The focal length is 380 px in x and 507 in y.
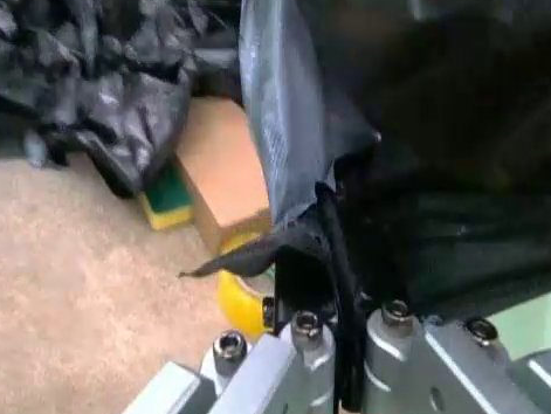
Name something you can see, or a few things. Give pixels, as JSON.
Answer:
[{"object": "cardboard box", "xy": [224, 177]}]

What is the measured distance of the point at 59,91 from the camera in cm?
59.9

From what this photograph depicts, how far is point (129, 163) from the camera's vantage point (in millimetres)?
562

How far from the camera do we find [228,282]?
521 millimetres

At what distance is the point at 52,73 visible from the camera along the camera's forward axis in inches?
23.72

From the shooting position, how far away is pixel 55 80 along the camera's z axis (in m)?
0.603

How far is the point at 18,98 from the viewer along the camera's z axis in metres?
0.587
